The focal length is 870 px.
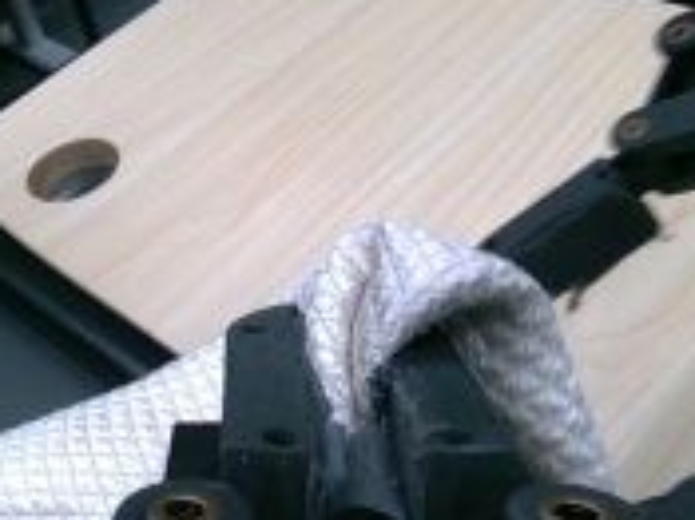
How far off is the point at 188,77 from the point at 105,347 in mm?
348

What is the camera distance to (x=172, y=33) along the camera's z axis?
1.692 ft

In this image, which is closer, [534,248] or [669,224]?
[534,248]

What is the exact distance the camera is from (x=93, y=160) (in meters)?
0.455

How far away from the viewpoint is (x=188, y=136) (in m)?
0.438

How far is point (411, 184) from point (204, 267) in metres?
0.098

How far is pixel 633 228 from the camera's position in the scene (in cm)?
18.9

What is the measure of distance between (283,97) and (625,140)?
289 millimetres

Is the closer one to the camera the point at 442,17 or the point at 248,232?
the point at 248,232

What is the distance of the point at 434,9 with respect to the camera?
49.0cm

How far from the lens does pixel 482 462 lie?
75mm

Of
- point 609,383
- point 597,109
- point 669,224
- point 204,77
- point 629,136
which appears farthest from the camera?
point 204,77

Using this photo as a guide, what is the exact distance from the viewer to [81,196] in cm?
43.6

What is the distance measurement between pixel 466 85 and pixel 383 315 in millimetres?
359

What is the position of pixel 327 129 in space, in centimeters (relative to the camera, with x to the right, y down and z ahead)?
(-1.1, -6.3, 42.7)

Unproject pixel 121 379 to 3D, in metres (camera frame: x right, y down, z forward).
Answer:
(-0.041, 0.022, 0.152)

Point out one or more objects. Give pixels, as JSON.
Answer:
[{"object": "white cloth", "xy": [407, 287]}]

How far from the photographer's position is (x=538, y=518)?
0.069m
